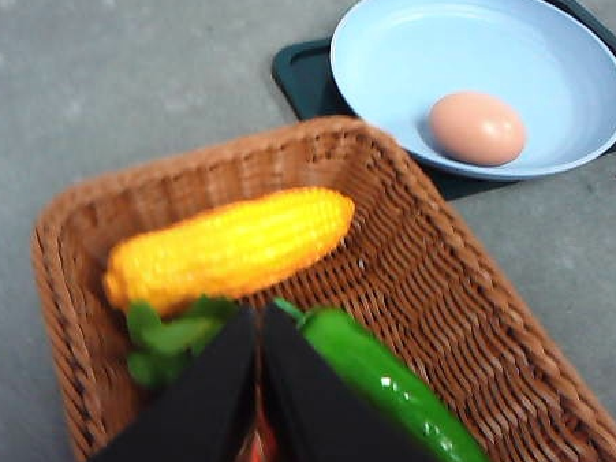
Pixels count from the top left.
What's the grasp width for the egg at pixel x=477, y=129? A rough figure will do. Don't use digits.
six centimetres
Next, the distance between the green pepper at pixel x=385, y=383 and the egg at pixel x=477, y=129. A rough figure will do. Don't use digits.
eighteen centimetres
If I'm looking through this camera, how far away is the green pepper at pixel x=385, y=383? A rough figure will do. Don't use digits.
twenty-eight centimetres
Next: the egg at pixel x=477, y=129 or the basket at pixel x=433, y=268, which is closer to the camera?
the basket
